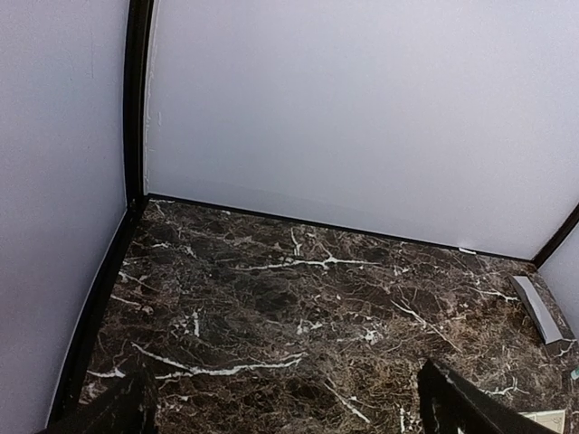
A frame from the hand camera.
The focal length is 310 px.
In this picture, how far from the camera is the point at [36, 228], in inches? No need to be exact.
10

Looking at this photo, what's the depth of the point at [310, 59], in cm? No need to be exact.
44

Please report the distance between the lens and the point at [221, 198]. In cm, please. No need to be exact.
61

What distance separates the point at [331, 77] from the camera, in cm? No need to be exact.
46

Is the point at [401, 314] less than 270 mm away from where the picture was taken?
no

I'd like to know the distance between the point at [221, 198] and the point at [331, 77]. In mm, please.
311

